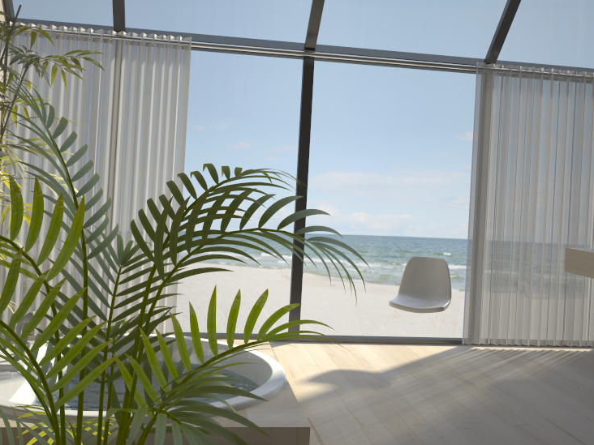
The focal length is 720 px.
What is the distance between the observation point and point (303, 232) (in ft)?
4.99

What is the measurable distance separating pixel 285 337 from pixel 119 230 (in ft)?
12.2

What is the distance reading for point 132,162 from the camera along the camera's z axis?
4.92 metres

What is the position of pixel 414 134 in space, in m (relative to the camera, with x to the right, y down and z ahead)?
(2.54, -1.92, 15.43)

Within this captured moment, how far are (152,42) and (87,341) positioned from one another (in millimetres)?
3868

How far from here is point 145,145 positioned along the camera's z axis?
192 inches

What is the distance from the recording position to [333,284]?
1564 cm

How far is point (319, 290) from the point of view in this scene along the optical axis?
15643 millimetres

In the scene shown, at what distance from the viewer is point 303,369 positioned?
14.7 feet

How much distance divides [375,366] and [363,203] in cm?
1106

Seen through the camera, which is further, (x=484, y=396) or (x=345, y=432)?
(x=484, y=396)

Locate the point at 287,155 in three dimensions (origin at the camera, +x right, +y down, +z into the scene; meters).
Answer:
(-0.20, -1.46, 15.45)

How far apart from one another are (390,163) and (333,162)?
1230 mm

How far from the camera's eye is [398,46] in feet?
50.4

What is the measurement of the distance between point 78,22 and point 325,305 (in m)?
7.76

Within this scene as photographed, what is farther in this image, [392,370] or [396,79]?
[396,79]

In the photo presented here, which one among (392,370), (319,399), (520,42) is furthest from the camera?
(520,42)

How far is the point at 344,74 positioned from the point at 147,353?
14.5 meters

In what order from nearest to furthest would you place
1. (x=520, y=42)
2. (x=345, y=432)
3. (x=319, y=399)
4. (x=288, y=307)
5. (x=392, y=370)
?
(x=288, y=307), (x=345, y=432), (x=319, y=399), (x=392, y=370), (x=520, y=42)

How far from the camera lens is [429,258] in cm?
505

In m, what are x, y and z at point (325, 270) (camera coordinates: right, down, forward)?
(0.63, 1.03, 15.63)

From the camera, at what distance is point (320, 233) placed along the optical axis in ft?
51.1

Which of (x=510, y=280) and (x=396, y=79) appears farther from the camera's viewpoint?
(x=396, y=79)
